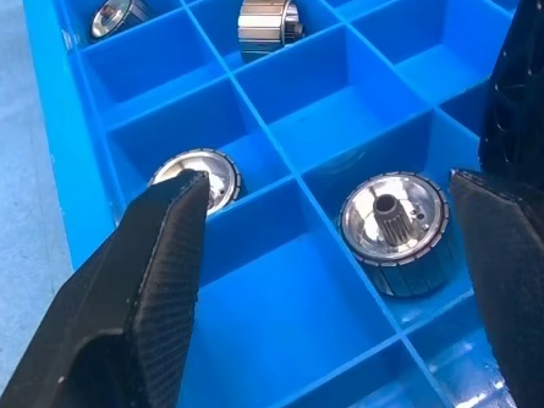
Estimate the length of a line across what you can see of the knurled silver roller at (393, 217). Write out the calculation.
Physical span ≈ 3.9 cm
Edges: (369, 180), (439, 286)
Apparent span = sqrt((439 - 369)^2 + (286 - 180)^2) = 127 px
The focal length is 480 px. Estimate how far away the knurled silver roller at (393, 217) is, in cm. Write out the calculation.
Depth = focal length * physical span / apparent span = 480 * 3.9 / 127 = 14.7 cm
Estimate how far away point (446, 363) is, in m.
0.14
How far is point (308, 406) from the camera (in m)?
0.12
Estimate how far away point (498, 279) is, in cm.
8.2
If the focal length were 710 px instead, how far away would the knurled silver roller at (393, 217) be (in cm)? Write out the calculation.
Depth = focal length * physical span / apparent span = 710 * 3.9 / 127 = 21.8 cm
